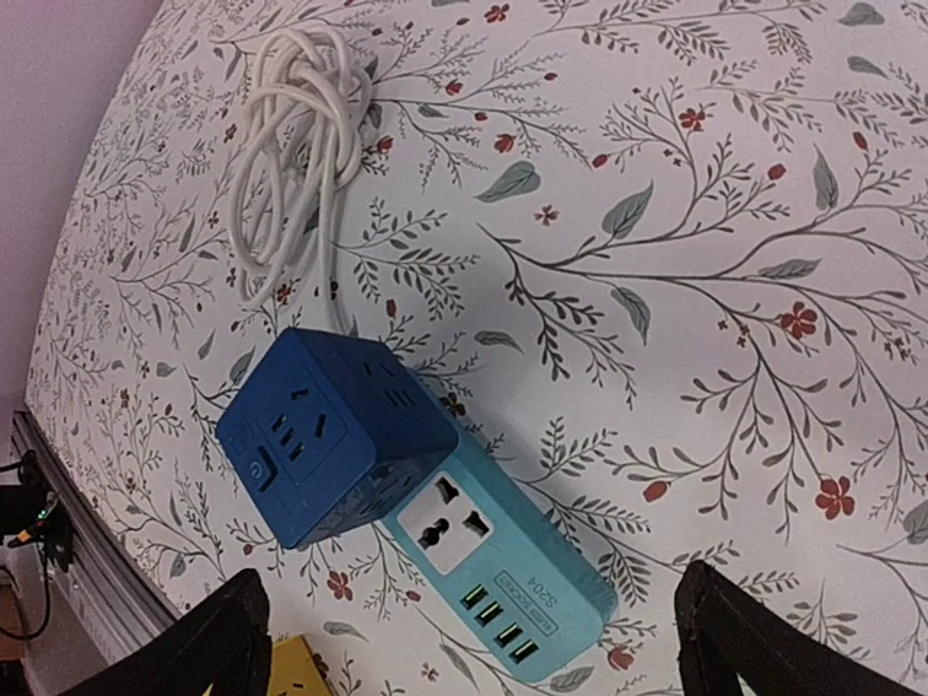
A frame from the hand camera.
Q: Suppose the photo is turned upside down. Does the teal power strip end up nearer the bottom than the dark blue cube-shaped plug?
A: No
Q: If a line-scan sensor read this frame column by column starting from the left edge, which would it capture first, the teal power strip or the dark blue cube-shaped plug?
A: The dark blue cube-shaped plug
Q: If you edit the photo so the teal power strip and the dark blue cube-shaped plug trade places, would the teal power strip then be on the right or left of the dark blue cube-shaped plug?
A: Left
